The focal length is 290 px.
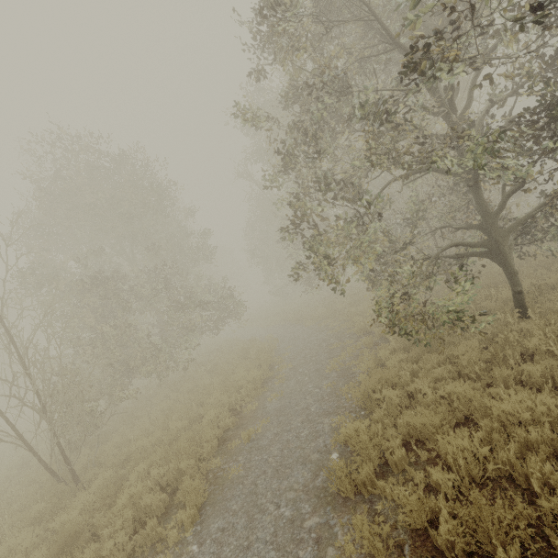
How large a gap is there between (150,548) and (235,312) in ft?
46.7

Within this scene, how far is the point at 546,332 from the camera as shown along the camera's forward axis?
5607 millimetres

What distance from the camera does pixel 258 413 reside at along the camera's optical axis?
905 cm

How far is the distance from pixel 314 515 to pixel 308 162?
343 inches

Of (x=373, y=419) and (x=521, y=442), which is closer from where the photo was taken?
(x=521, y=442)

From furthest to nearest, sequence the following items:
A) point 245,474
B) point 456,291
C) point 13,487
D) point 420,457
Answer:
point 13,487, point 245,474, point 456,291, point 420,457

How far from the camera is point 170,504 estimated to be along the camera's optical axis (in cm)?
636

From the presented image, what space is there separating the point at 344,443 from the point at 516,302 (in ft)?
19.2

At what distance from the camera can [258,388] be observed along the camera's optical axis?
1081 cm

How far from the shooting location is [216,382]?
12.4 metres

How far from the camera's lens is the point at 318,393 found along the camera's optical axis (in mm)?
8834

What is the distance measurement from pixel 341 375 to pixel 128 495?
6.32 meters

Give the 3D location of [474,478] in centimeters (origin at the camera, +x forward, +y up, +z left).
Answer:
(419, -286, -280)

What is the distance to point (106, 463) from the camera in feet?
27.9

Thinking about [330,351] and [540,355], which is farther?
[330,351]

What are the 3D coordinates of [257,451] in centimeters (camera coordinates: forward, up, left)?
(708, -419, 53)

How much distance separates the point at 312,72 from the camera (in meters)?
6.50

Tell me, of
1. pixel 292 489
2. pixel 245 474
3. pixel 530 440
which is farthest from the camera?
pixel 245 474

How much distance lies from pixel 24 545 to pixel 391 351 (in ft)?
32.6

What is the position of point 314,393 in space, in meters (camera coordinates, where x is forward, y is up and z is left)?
(8.93, -3.50, -1.07)

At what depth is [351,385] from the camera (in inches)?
329

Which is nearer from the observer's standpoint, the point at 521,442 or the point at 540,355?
the point at 521,442

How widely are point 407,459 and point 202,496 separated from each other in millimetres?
4297
